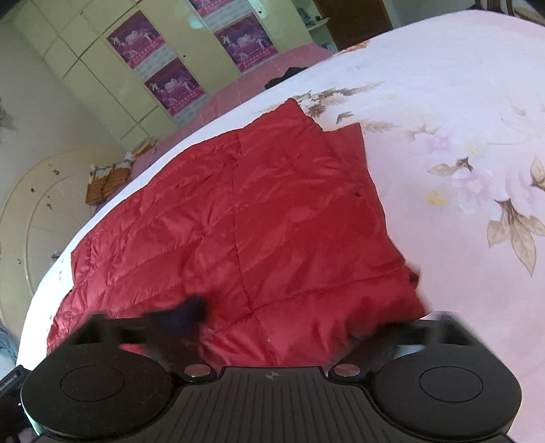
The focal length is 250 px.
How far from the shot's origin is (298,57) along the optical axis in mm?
1256

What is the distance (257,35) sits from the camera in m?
1.626

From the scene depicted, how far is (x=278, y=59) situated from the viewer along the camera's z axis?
1418mm

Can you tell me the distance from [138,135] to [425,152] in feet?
8.113

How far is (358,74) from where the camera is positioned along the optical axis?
0.939 feet

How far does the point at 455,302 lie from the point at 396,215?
6.8 cm

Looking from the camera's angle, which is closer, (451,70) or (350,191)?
(350,191)

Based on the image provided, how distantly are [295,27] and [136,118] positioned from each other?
1.635 metres

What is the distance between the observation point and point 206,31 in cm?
151.1

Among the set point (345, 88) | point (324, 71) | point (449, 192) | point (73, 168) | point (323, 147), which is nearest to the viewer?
point (449, 192)

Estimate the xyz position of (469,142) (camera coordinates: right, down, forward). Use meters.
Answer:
(0.155, -0.074, 0.144)

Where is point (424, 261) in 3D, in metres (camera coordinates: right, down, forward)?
(0.086, 0.014, 0.125)

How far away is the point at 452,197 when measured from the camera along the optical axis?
133mm

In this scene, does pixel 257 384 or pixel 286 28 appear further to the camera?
pixel 286 28

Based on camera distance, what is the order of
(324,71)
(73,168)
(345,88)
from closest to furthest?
(345,88)
(324,71)
(73,168)

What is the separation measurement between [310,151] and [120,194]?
18.00 inches

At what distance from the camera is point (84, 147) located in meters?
1.513

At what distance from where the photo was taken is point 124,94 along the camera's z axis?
1701mm

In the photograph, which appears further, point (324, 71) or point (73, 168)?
point (73, 168)

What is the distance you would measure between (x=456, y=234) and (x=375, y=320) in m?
0.081

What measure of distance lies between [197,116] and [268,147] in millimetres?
1530

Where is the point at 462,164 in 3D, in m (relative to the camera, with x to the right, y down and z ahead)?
(0.137, -0.052, 0.140)

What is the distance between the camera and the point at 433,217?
134 mm
